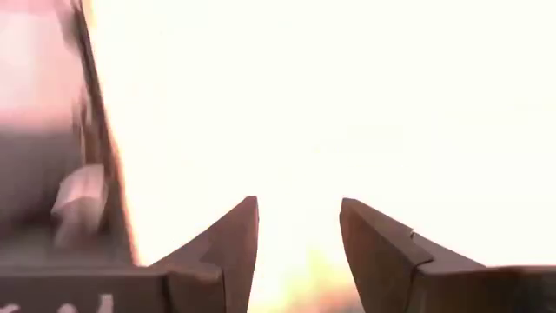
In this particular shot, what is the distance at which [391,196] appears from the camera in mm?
291

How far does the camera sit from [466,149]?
0.29 metres

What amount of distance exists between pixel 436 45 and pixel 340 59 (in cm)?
10.7

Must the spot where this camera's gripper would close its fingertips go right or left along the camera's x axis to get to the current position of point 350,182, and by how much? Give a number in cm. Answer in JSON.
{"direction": "right", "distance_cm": 6.9}

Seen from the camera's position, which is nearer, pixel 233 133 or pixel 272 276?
pixel 272 276

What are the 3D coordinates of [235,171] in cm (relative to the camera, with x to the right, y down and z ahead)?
(-4.6, 1.5, 32.7)

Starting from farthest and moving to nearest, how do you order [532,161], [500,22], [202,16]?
1. [202,16]
2. [500,22]
3. [532,161]

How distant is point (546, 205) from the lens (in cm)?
26.6

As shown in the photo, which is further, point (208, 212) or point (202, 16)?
point (202, 16)

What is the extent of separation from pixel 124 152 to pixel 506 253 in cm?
43.4

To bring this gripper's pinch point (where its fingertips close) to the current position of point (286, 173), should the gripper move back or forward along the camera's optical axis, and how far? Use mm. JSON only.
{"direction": "forward", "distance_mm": 207}

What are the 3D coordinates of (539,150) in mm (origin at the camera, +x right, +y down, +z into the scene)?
(261, -8, 276)

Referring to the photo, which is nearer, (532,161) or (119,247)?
(532,161)

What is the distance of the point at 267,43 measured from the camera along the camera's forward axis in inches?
13.94

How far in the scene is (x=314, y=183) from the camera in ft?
1.01

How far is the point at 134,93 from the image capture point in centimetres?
37.5

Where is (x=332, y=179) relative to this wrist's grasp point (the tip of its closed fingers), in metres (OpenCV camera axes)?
(0.051, 0.004, 0.196)

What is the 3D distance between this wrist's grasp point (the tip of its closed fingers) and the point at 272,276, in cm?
21.5

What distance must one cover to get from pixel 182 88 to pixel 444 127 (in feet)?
1.02

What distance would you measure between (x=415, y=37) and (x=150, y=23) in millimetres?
350

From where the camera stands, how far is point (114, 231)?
0.34 metres

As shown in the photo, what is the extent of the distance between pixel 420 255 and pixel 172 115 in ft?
1.14

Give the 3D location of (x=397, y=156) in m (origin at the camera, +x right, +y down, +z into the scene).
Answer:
(0.129, -0.002, 0.299)

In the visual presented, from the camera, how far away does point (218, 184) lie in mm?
327

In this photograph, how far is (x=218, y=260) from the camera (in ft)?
0.20

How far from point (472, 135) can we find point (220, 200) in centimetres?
28.0

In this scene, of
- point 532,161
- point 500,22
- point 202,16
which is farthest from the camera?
point 202,16
